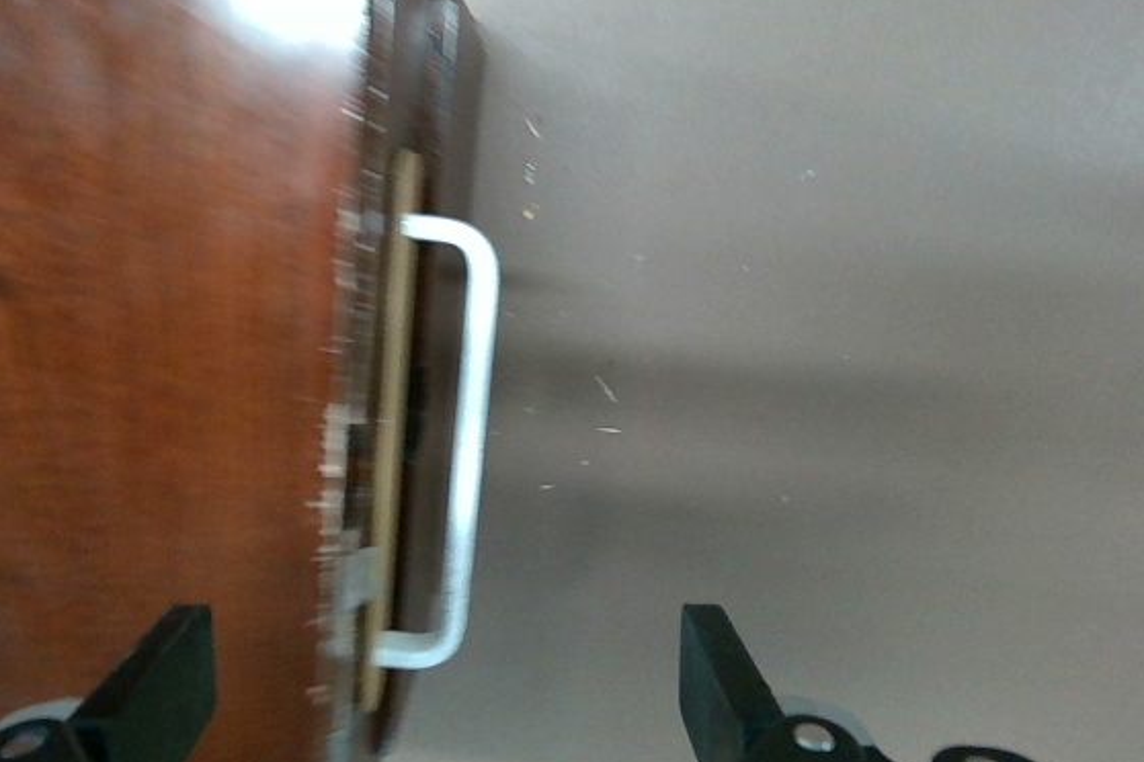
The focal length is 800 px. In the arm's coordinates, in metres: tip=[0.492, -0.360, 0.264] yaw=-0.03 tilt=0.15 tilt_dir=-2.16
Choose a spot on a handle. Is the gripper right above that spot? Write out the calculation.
Handle: pixel (400, 650)
Where the gripper would land: (517, 334)
Offset right in the picture ≈ -0.033 m
Offset up in the picture ≈ -0.075 m
Picture right, in the arm's axes = (cos(yaw), sin(yaw)) = (cos(-0.03), sin(-0.03)) = (1.000, -0.030)
Picture up, in the arm's axes = (-sin(yaw), cos(yaw)) = (0.030, 1.000)
Move = offset right × picture right + offset up × picture up = -0.033 × (1.000, -0.030) + (-0.075) × (0.030, 1.000) = (-0.035, -0.074) m
New position = tip + move = (0.492, -0.360) + (-0.035, -0.074) = (0.457, -0.434) m
Length of the move = √((-0.035)² + (-0.074)²) = 0.082 m
Lined up (within 0.02 m)? 0.082 ≥ 0.02, so no
